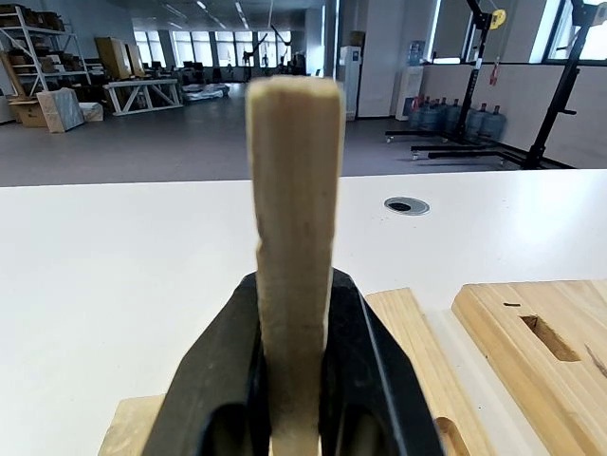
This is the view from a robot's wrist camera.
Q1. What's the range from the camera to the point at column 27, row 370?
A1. 18.1cm.

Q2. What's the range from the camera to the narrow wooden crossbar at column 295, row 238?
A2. 5.0cm.

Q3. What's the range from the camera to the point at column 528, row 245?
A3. 30.6cm.

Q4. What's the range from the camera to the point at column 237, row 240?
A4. 31.3cm.

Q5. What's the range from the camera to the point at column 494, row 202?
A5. 39.9cm.

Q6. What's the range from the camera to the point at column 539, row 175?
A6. 49.3cm.

